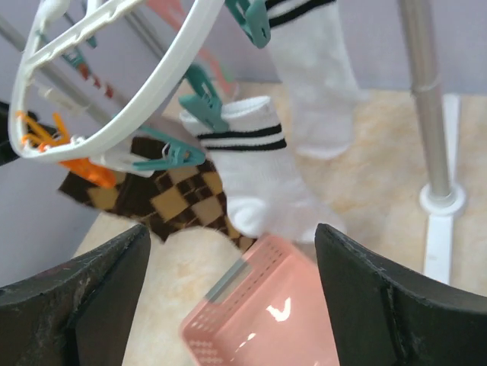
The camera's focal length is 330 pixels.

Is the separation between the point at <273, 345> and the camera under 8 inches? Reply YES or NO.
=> NO
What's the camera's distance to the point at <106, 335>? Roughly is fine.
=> About 4 inches
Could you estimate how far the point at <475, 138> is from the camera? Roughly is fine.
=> About 20 inches
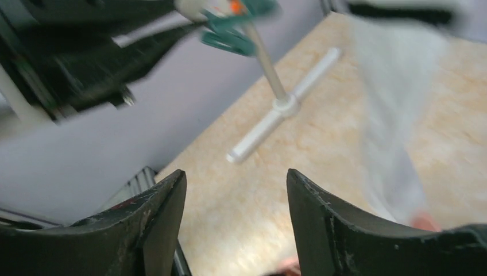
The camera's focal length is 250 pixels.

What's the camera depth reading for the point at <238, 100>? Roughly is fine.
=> About 28 inches
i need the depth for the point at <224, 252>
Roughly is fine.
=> About 19 inches
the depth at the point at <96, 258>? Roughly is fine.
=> About 2 inches
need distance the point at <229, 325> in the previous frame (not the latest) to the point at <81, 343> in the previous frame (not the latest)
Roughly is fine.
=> About 19 inches
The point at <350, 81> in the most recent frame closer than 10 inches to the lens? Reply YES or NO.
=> NO
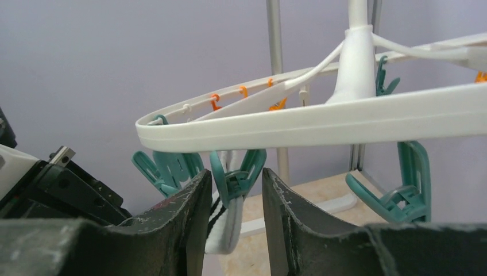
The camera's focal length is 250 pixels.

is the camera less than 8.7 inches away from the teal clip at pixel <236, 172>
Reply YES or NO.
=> YES
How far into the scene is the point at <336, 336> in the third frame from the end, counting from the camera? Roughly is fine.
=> About 5 inches
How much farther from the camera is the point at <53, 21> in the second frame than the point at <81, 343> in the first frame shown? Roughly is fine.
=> 2 inches
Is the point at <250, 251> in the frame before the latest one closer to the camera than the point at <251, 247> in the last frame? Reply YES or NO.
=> YES
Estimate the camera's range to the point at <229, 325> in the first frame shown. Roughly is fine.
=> About 21 inches
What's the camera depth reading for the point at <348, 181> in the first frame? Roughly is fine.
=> About 22 inches
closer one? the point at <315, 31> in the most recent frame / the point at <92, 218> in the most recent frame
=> The point at <92, 218> in the most recent frame
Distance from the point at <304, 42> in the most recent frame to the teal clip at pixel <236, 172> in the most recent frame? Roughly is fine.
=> About 21 inches
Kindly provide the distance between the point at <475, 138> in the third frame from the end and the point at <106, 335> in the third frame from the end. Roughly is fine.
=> About 23 inches
